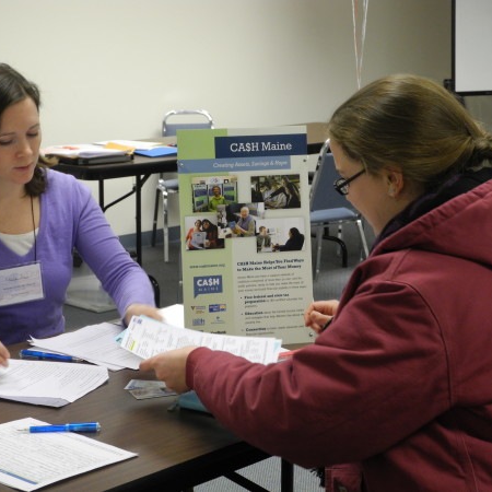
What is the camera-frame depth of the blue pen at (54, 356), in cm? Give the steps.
Opposite edges: (20, 353), (79, 359)
Real span across the view: about 12.5 cm
Span in pixels = sqrt((79 - 20)^2 + (359 - 353)^2) = 59 px
Focal length: about 800 px
Distance = focal length * real span / span in pixels = 800 * 12.5 / 59 = 169.5 cm
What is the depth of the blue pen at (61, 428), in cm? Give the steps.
Opposite edges: (22, 429), (100, 428)
Real span across the view: about 13.0 cm
Span in pixels = sqrt((100 - 22)^2 + (429 - 428)^2) = 78 px
Distance = focal length * real span / span in pixels = 800 * 13.0 / 78 = 133.3 cm
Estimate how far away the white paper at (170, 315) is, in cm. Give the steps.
Opposite edges: (160, 313), (184, 313)
Real span across the view: about 6.0 cm
Span in pixels = 184 - 160 = 24 px
Distance = focal length * real span / span in pixels = 800 * 6.0 / 24 = 200.0 cm
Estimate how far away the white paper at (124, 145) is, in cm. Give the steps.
Opposite edges: (93, 142), (165, 145)
Real span across the view: about 39.7 cm
Span in pixels = sqrt((165 - 93)^2 + (145 - 142)^2) = 72 px
Distance = focal length * real span / span in pixels = 800 * 39.7 / 72 = 441.1 cm
